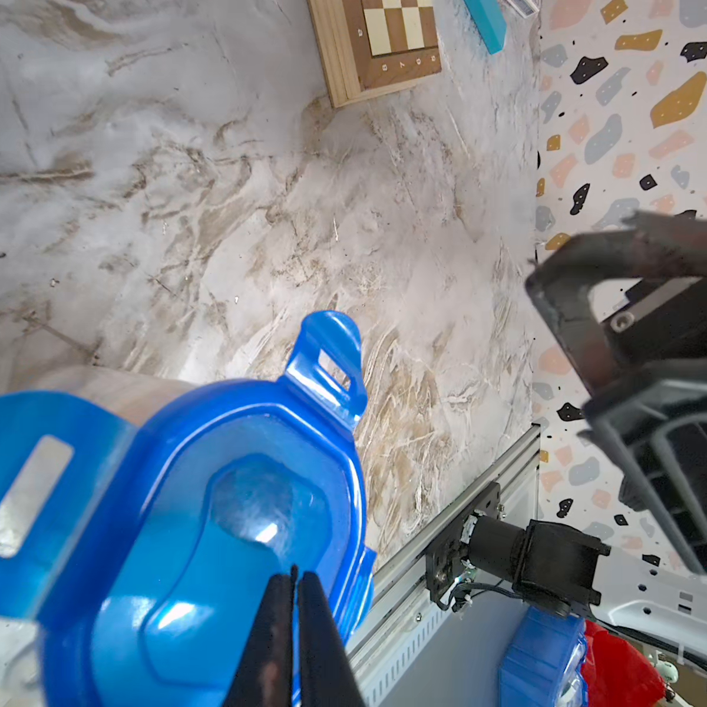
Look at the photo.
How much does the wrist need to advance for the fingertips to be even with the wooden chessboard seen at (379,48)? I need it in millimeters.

The wooden chessboard seen at (379,48): 289 millimetres.

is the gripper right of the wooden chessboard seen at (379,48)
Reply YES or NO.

NO

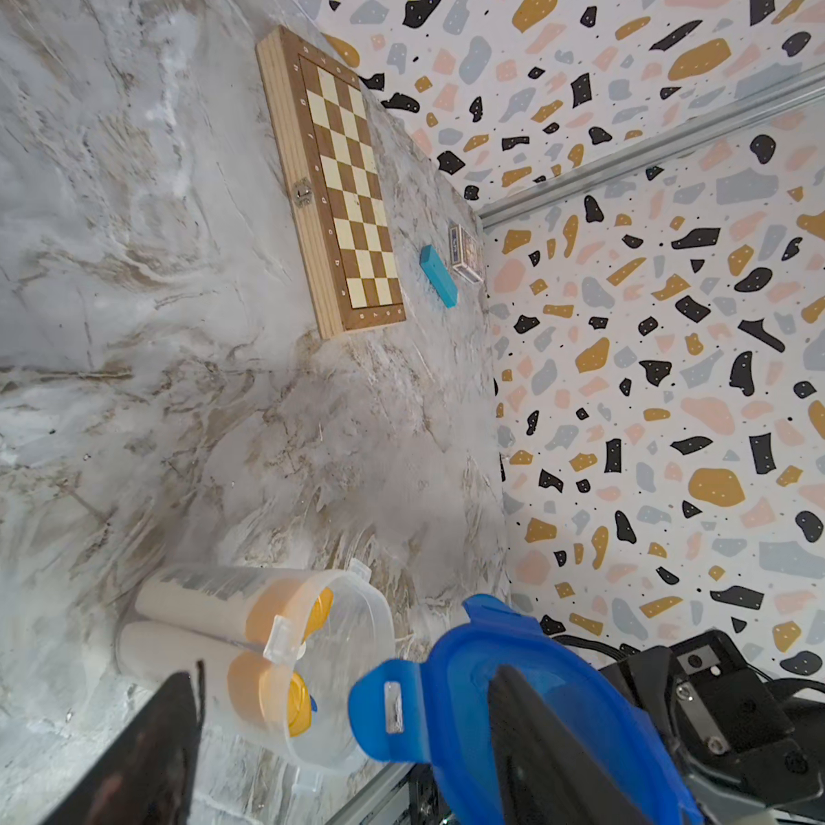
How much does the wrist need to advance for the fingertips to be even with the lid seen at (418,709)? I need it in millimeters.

The lid seen at (418,709): 30 millimetres.

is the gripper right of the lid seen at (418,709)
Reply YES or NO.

NO

